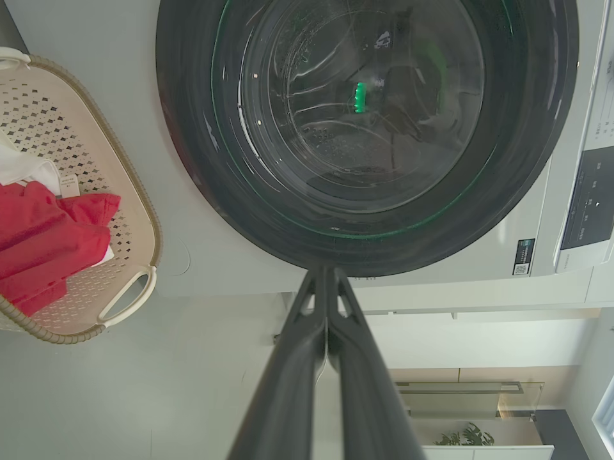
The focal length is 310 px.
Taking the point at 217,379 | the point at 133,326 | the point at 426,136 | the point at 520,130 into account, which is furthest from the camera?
the point at 217,379

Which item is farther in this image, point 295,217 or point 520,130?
point 295,217

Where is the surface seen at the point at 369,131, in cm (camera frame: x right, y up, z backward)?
(8.7, 13.6, -42.2)

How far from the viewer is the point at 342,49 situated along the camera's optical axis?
386 millimetres

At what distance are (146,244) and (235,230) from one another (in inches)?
4.78

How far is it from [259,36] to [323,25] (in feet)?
0.262

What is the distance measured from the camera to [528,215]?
0.365 metres

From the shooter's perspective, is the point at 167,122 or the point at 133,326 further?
the point at 133,326

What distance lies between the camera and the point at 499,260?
1.348 feet

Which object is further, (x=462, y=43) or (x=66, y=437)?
(x=66, y=437)

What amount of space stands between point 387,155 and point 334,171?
0.078 meters

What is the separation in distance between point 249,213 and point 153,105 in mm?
183

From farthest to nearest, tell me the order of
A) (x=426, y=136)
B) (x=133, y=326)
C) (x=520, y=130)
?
1. (x=133, y=326)
2. (x=426, y=136)
3. (x=520, y=130)

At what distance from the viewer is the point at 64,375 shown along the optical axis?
457mm

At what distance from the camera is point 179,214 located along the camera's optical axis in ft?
1.610

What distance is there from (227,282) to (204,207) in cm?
15.0

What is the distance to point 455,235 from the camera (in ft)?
1.276

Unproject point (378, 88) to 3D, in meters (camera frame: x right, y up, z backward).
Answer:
(0.094, 0.185, -0.397)

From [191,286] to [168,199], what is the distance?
0.579ft

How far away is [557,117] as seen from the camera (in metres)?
0.275

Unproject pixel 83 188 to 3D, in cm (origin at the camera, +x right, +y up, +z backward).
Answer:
(-29.5, 5.5, -42.8)

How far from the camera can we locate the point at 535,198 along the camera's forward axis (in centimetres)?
35.2

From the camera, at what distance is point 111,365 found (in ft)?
1.776
